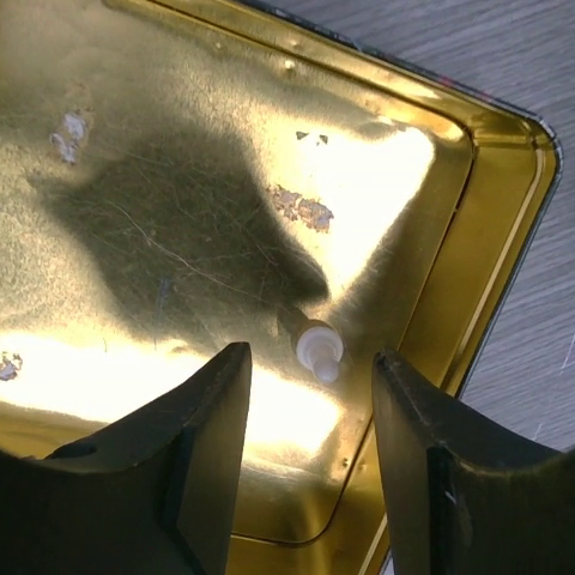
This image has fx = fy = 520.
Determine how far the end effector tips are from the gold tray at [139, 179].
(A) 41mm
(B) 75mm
B

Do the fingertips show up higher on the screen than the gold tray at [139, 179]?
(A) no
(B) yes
A

